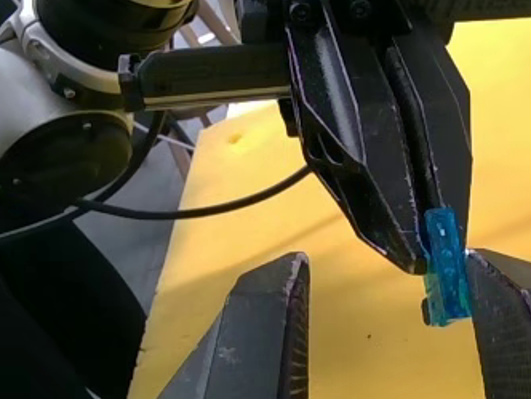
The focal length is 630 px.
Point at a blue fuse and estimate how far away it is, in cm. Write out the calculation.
Pixel: (447, 284)
Opposite edges: (447, 209), (447, 324)
Size in the image = 324 − 209 = 115 px
Physical size ≈ 1.9 cm
Depth = focal length × physical size / size in the image = 630 × 1.9 / 115 = 10.4 cm
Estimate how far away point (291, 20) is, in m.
0.142
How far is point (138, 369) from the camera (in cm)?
34.3
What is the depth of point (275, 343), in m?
0.070
